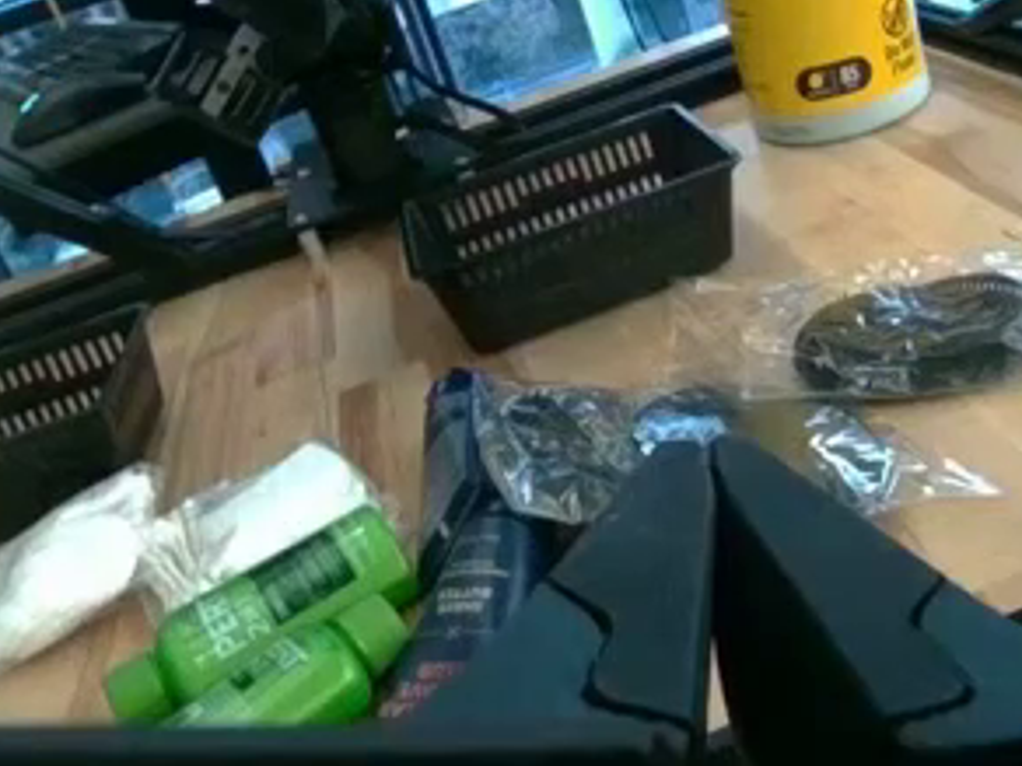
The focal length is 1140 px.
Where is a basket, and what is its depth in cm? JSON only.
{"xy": [565, 232], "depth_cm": 50.6}
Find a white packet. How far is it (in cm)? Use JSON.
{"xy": [43, 582], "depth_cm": 41.4}
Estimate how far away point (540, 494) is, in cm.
35.1
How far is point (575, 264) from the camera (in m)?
0.515
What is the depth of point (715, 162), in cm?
54.0
